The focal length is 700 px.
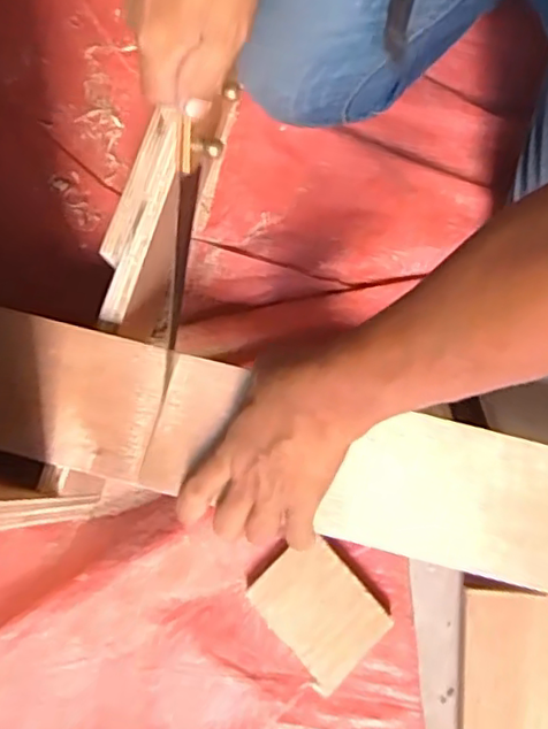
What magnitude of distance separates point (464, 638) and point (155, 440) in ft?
0.983

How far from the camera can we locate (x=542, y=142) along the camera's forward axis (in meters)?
0.518

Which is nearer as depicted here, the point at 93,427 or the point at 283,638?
the point at 93,427

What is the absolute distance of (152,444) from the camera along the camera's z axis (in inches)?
21.25

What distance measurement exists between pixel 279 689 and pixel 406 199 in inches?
17.40

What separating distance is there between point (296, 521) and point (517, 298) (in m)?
0.268

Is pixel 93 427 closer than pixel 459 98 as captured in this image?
Yes

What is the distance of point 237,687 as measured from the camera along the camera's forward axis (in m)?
0.619

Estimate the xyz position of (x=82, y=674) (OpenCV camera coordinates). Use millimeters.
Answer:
(-150, 241, 621)

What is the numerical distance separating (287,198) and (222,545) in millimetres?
331

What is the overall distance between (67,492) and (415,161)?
439mm

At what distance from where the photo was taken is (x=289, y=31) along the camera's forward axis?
1.797 ft

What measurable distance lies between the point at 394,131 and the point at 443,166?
2.53 inches

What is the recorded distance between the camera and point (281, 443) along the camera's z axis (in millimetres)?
471

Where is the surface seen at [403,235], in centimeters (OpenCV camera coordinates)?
(12.5, -12.6, 65.3)

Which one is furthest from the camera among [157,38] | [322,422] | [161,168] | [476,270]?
[161,168]

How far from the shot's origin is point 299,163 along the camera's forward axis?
69.5 cm

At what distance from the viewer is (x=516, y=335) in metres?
0.315

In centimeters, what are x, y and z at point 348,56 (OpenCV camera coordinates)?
(6.3, -26.3, 55.8)

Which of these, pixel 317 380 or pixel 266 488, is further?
pixel 266 488

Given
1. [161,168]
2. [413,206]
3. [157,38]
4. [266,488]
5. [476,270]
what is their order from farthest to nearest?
[413,206] → [161,168] → [266,488] → [157,38] → [476,270]

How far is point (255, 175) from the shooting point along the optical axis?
0.700 metres

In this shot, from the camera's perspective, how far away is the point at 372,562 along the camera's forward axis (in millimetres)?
632
